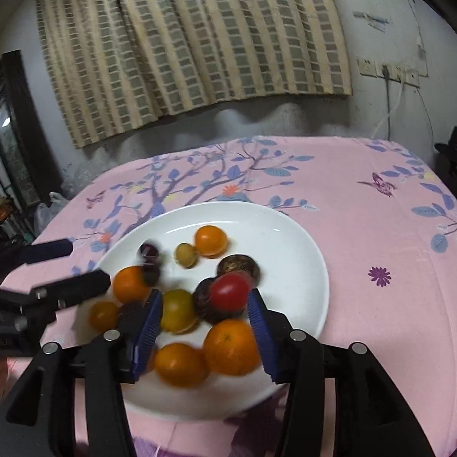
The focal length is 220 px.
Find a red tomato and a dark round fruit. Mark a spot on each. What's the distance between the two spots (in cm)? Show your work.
Red tomato: pixel (231, 289), depth ≈ 15.6 cm
Dark round fruit: pixel (236, 262), depth ≈ 20.2 cm
Offset across the image ≈ 1.8 cm
Depth offset = 20.2 - 15.6 = 4.6 cm
Straight-line distance = √(offset across the image² + depth offset²) = √(1.8² + 4.6²) = 4.9 cm
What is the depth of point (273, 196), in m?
0.31
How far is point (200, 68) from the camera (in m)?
0.66
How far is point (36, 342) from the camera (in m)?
0.07
